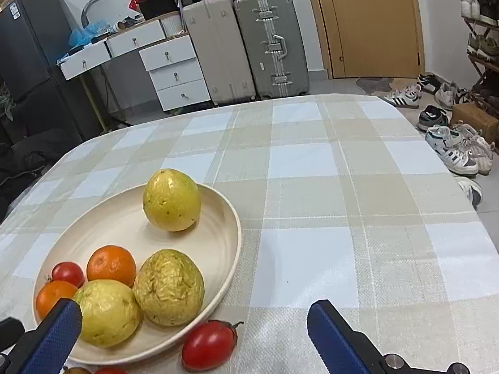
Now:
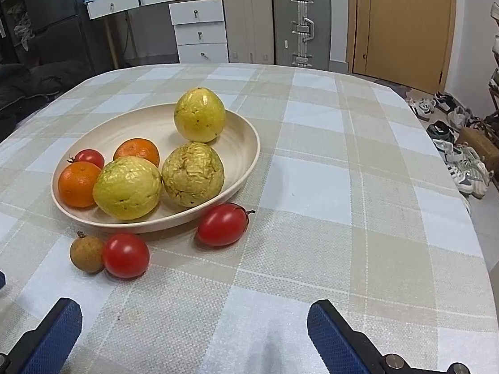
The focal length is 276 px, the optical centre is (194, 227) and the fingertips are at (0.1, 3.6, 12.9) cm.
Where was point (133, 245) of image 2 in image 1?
out of view
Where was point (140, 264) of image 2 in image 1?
out of view
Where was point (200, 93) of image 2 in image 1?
[165, 178]
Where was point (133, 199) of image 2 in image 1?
[107, 333]
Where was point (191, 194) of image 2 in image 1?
[168, 317]
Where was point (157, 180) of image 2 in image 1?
[129, 306]
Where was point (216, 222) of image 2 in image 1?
[201, 345]
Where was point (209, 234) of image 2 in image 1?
[195, 361]
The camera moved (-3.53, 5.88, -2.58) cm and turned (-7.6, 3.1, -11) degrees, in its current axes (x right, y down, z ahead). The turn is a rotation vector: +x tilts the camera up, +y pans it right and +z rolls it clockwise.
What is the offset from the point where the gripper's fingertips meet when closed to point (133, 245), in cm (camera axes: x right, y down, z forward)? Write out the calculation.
In image 1: out of view, so can't triangulate
Depth ≈ 19.3 cm
Right of the camera = (x − centre x) × depth / focal length = (133 − 194) × 19.3 / 276 = -4.3 cm
Down from the camera = (y − centre y) × depth / focal length = (245 − 227) × 19.3 / 276 = 1.3 cm
Offset = (right, down, depth) − fingertips = (-4.3, 1.3, 19.3) − (0.1, 3.6, 12.9) = (-4.4, -2.3, 6.4) cm
Between the fingers? no
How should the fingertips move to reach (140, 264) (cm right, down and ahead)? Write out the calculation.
In image 1: out of view, so can't triangulate
Depth ≈ 19.3 cm
Right of the camera = (x − centre x) × depth / focal length = (140 − 194) × 19.3 / 276 = -3.8 cm
Down from the camera = (y − centre y) × depth / focal length = (264 − 227) × 19.3 / 276 = 2.6 cm
Offset = (right, down, depth) − fingertips = (-3.8, 2.6, 19.3) − (0.1, 3.6, 12.9) = (-3.9, -1.0, 6.4) cm
Between the fingers? no
